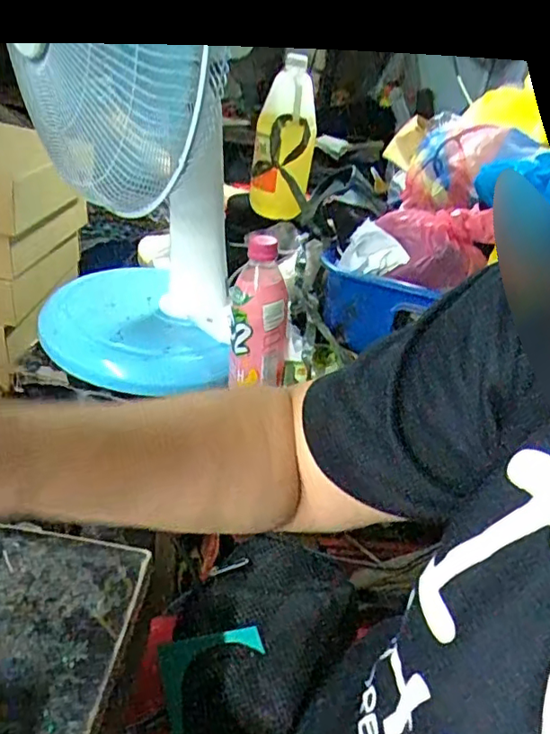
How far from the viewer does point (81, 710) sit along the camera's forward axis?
0.965ft

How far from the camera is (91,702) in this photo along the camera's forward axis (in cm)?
29.7

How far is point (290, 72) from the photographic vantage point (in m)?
0.826

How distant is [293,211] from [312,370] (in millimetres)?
346

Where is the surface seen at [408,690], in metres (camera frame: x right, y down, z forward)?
(0.059, 0.142, 0.255)

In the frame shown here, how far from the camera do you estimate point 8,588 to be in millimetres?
346

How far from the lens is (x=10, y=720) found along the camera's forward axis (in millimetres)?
286

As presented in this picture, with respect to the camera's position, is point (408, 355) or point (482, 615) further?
point (408, 355)

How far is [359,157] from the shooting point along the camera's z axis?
5.695ft

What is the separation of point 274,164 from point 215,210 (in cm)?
18.5

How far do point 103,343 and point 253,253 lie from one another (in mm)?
217

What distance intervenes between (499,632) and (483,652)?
0.036ft

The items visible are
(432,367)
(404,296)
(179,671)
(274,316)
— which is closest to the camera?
(432,367)

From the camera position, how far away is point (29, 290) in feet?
2.830

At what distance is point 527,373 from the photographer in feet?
0.760

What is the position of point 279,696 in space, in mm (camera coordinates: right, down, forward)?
(3, 229, 402)

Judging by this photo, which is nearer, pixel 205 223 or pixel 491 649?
pixel 491 649

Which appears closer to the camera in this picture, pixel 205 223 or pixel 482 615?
pixel 482 615

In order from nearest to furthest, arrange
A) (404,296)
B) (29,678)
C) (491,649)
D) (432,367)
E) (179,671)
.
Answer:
1. (491,649)
2. (432,367)
3. (29,678)
4. (179,671)
5. (404,296)

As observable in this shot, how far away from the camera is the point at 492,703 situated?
22.0 centimetres

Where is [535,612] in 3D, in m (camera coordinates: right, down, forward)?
(0.095, 0.089, 0.211)

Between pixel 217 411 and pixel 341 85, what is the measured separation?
158.4 cm

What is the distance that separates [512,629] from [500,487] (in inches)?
2.06
